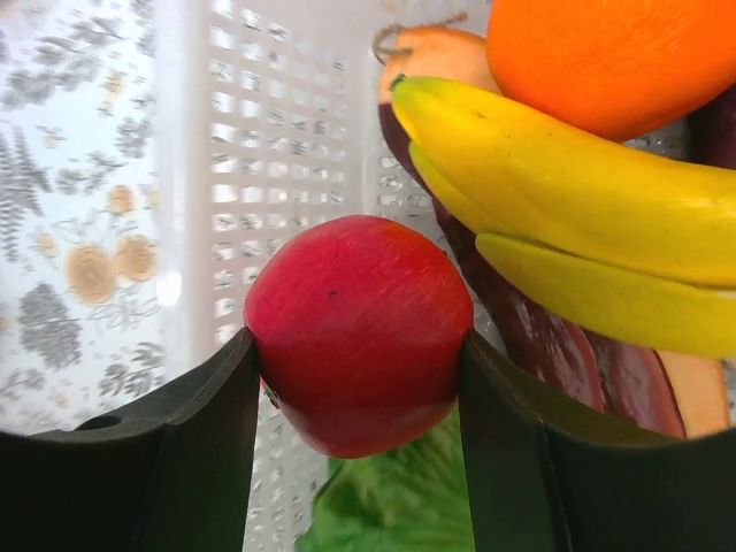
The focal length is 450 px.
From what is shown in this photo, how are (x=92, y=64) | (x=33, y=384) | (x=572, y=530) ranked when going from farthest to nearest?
(x=33, y=384) → (x=92, y=64) → (x=572, y=530)

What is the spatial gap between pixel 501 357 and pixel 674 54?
0.282 feet

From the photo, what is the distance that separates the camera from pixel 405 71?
18.8 cm

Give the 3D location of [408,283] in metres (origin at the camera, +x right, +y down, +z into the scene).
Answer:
(0.011, 0.001, 0.125)

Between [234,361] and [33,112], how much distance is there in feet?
0.961

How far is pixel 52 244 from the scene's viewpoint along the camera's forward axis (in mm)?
307

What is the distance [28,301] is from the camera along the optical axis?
32.1 centimetres

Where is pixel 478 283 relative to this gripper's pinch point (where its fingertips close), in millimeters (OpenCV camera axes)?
(51, -18, 53)

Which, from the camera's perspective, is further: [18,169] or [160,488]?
[18,169]

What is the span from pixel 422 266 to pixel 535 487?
0.217 ft

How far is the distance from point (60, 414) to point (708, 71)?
409 millimetres

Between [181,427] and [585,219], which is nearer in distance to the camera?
[181,427]

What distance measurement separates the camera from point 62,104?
0.940 feet

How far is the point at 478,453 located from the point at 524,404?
0.040 meters

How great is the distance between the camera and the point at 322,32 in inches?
7.40

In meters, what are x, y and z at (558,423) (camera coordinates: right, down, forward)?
(0.031, 0.024, 0.074)

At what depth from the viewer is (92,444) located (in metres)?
0.054

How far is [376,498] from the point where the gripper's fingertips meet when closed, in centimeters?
6.9

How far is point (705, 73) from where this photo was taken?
11.1cm

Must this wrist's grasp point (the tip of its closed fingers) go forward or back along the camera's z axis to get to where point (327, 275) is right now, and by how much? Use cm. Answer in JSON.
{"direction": "back", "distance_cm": 2.5}

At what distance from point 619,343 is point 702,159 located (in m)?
0.075

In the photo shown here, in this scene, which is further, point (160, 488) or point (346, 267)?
point (346, 267)

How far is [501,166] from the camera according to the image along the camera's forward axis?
0.130 meters

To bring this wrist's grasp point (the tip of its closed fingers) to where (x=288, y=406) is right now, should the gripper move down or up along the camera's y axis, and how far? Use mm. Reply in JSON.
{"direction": "down", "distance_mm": 18}

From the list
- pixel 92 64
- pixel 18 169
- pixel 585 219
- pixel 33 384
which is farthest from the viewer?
pixel 33 384

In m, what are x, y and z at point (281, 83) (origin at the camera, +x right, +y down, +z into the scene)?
(-0.034, -0.077, 0.176)

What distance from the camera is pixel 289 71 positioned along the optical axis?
0.179m
